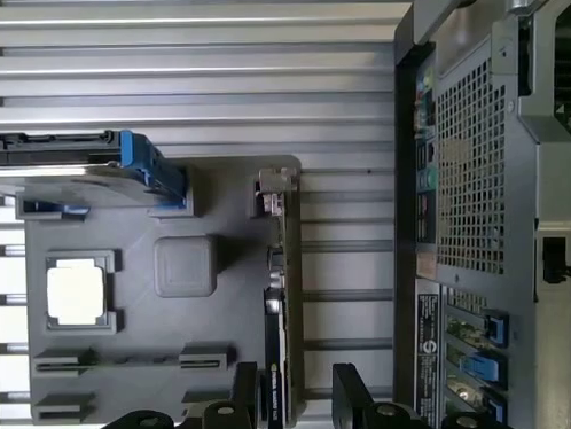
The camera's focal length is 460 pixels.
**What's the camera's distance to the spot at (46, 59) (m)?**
Approximately 0.359 m

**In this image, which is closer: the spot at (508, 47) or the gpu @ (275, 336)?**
The spot at (508, 47)

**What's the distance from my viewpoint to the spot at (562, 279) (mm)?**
Approximately 195 mm

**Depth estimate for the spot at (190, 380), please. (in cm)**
Approximately 34.6 cm

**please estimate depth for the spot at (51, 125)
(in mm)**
Approximately 356 mm

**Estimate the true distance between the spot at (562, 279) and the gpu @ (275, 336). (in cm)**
Approximately 15.7 cm

